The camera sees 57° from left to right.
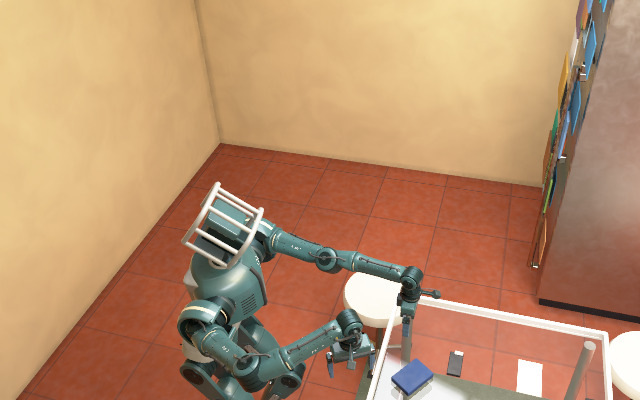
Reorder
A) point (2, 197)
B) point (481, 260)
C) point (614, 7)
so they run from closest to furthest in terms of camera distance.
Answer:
point (614, 7)
point (2, 197)
point (481, 260)

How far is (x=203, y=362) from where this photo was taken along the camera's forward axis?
84.06 inches

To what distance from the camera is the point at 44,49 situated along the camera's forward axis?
285.0 centimetres

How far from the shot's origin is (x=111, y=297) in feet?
11.642

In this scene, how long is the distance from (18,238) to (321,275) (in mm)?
1669

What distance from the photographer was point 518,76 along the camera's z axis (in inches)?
146.61

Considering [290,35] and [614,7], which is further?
[290,35]

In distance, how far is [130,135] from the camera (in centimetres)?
362.9

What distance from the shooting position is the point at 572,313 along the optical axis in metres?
3.281

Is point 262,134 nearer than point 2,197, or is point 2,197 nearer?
point 2,197

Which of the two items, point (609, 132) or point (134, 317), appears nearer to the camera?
point (609, 132)

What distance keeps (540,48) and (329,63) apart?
1.364 meters

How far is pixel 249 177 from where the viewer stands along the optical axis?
4.435 metres

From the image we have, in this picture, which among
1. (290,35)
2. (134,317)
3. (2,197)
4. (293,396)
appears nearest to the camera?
(2,197)

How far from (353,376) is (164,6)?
2.544 meters

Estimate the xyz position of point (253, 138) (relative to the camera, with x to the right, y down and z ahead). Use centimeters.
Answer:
(-52.8, -48.9, 469.4)

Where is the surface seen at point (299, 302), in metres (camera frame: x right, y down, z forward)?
(-0.119, 0.597, 3.443)

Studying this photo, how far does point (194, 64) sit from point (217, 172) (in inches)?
32.13

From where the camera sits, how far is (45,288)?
3.112 meters

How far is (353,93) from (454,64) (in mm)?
735

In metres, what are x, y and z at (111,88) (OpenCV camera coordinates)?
(-1.194, -0.638, 3.383)

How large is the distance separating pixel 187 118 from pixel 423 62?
170.9cm

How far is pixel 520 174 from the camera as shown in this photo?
163.52 inches
